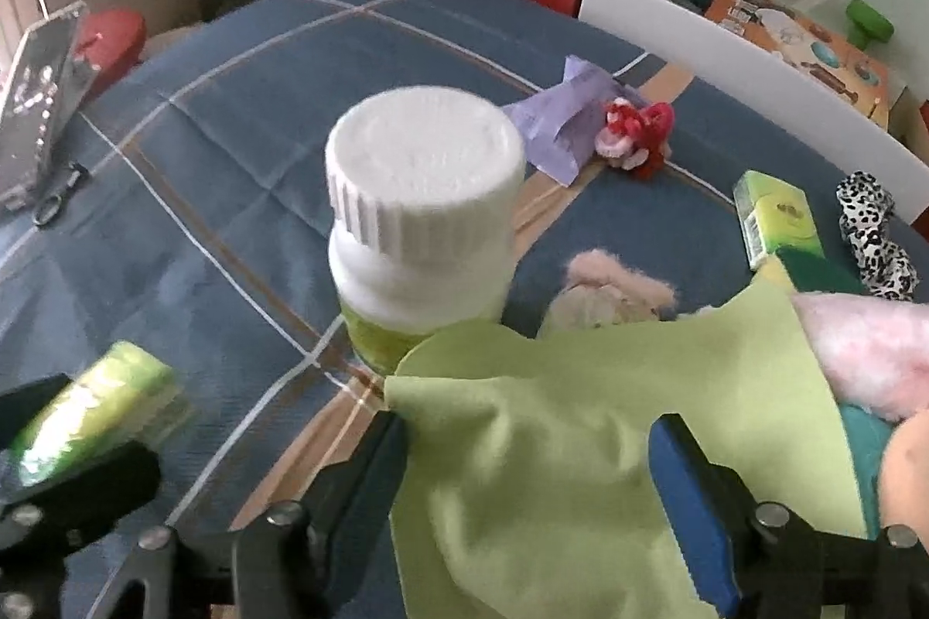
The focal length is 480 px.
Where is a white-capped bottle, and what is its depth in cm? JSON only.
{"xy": [421, 228], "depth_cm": 10.3}
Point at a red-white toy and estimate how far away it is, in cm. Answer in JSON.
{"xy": [634, 131], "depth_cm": 23.4}
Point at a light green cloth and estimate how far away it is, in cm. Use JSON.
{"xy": [561, 446], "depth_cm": 11.8}
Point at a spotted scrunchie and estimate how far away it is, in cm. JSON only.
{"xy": [873, 236], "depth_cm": 23.7}
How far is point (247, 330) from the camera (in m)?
0.175
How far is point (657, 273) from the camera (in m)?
0.226
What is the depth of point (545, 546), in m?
0.113
